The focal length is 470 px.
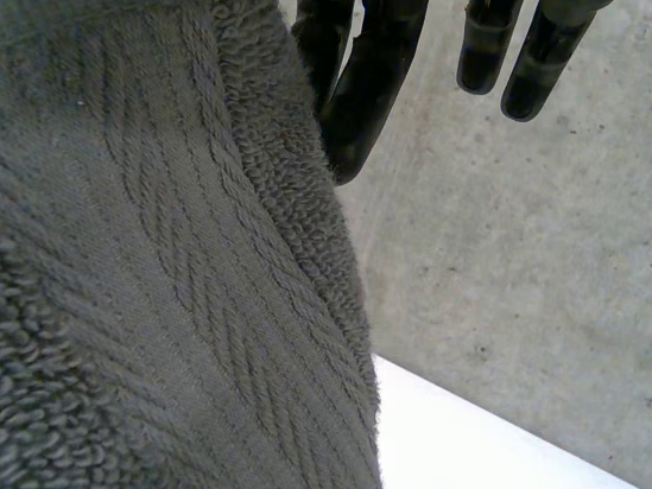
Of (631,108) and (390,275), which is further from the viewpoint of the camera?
(390,275)

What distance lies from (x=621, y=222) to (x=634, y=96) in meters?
0.153

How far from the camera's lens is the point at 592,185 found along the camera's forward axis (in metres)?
0.576

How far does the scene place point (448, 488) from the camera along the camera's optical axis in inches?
19.07

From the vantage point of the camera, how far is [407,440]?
54.0 centimetres

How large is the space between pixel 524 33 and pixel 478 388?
0.488m

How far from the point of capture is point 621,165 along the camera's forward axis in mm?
559

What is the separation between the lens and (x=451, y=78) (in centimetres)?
64.9

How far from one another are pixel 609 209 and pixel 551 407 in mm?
269

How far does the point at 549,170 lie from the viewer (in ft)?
1.963

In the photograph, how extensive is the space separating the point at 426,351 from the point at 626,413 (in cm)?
25.8

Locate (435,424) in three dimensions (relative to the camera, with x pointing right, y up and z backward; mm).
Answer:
(136, -224, -588)

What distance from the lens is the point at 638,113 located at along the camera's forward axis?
1.794ft

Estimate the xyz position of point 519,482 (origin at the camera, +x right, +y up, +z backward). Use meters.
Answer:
(0.216, -0.265, -0.524)

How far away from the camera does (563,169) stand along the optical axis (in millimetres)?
590

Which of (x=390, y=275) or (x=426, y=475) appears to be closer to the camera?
(x=426, y=475)
